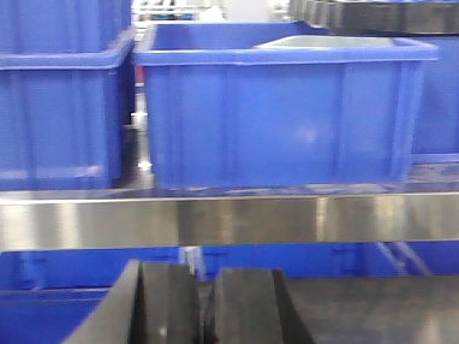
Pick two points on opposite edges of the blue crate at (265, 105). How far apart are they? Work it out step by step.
True size ~ 30.4 cm
Endpoints: (148, 105), (417, 105)
Size in the image = 417 - 148 = 269 px
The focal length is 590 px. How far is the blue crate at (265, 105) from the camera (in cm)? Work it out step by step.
Distance from the camera = focal length * true size / size in the image = 590 * 30.4 / 269 = 66.7 cm
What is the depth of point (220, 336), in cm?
9.5
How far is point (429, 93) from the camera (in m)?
0.776
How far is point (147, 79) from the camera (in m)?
0.659
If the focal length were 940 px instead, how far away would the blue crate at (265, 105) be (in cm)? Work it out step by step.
Distance from the camera = focal length * true size / size in the image = 940 * 30.4 / 269 = 106.2 cm
